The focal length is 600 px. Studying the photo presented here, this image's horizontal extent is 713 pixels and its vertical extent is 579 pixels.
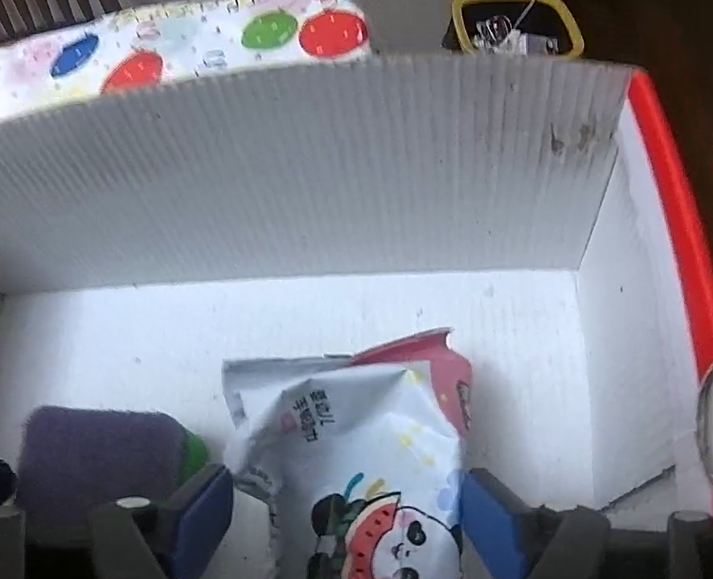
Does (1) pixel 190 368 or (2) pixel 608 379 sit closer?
(2) pixel 608 379

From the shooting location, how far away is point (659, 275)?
137 millimetres

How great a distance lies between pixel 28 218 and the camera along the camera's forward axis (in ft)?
0.70

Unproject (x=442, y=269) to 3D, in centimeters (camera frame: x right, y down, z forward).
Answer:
(3.5, -0.8, 24.3)

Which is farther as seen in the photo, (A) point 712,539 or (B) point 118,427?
(B) point 118,427

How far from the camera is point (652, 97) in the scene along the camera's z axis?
14.3cm

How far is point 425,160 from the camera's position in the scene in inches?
7.48

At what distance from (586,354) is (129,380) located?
0.19m

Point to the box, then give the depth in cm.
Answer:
(296, 180), 20.0 cm

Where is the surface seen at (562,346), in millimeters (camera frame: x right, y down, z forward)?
(80, 22, 224)

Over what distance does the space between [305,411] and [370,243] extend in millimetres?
109

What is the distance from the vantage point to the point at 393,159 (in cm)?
19.0

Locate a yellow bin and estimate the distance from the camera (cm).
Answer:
(514,25), 107.1 cm

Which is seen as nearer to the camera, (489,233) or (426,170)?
(426,170)

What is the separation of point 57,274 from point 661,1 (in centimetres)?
184.2

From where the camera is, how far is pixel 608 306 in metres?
0.19

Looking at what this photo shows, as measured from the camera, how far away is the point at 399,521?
0.393 feet

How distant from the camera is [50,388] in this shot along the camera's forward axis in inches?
9.50

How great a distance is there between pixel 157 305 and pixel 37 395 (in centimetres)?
7.0
